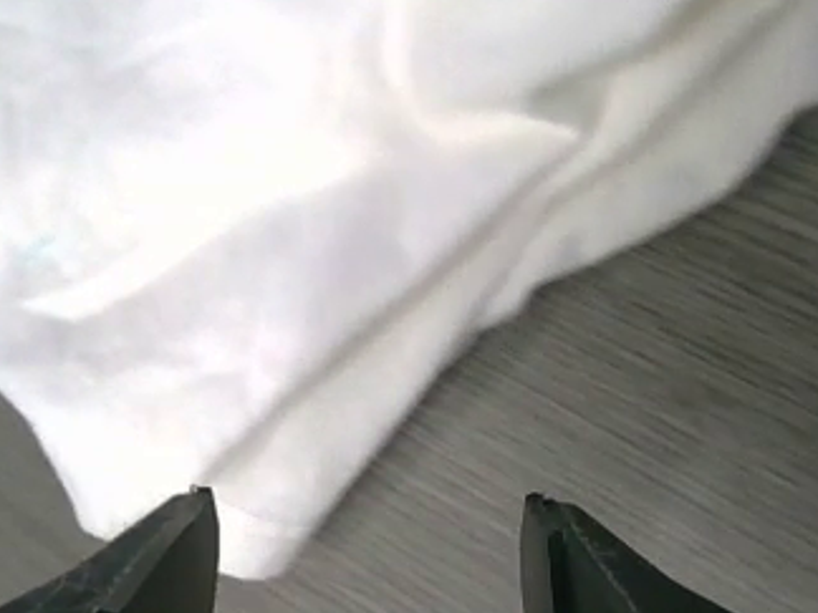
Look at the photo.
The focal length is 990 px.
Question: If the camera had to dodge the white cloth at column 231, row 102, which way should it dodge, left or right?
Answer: Right

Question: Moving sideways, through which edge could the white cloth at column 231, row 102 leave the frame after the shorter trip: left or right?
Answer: Left

